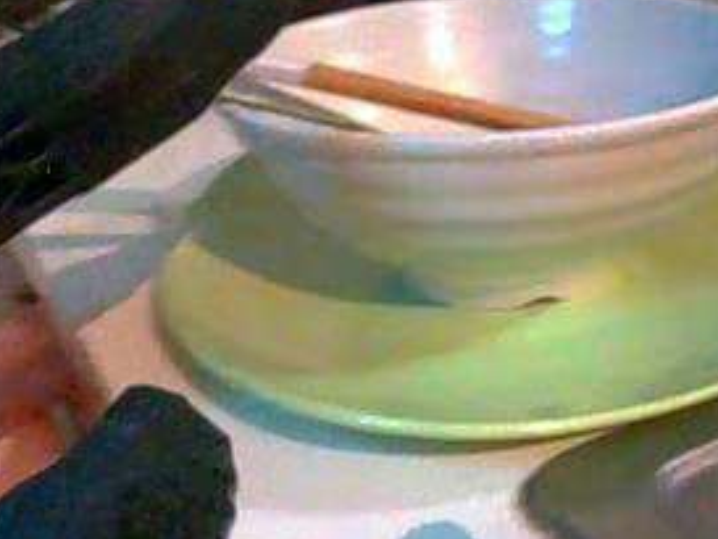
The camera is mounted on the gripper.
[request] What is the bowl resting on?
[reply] The bowl is resting on a green plate.
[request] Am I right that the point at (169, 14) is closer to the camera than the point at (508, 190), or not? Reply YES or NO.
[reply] YES
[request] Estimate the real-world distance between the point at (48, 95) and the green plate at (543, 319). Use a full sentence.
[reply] The distance separating the point at (48, 95) and the green plate at (543, 319) is roughly 5 inches.
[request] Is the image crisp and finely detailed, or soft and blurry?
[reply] The image is soft and blurry, with little fine detail.
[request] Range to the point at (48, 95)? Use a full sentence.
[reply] Looking through the camera, the point at (48, 95) is about 8 inches away.
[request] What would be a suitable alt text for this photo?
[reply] A pale bowl with a brown stick-like utensil in it sits on a green plate, with dark gripper fingers at the left.
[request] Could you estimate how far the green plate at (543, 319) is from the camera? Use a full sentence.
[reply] The camera's distance to the green plate at (543, 319) comes out to 11 inches.
